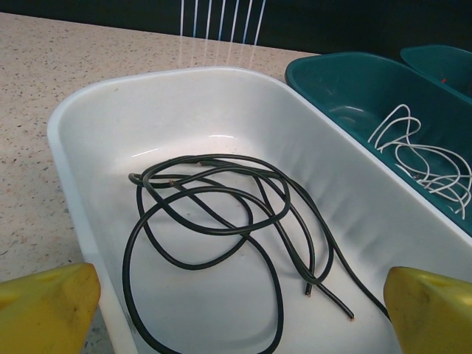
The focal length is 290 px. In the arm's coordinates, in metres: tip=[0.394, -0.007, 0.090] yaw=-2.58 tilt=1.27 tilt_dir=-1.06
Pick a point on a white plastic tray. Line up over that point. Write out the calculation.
White plastic tray: at (120, 125)
Going straight down, the gripper lands at: (212, 347)
Error right in the image: about -0.077 m
Error up in the image: about 0.118 m
Image right, in the arm's axes = (cos(yaw), sin(yaw)) = (cos(-2.58), sin(-2.58)) = (-0.846, -0.533)
Image up, in the arm's axes = (-sin(yaw), cos(yaw)) = (0.533, -0.846)
Move = error right * image right + error up * image up = -0.077 * (-0.846, -0.533) + 0.118 * (0.533, -0.846) = (0.128, -0.059) m
New position = tip + move = (0.394, -0.007) + (0.128, -0.059) = (0.522, -0.066) m
Distance to move = sqrt(0.128^2 + (-0.059)^2) = 0.141 m
Lined up already (within 0.02 m)? 0.141 >= 0.02, so no
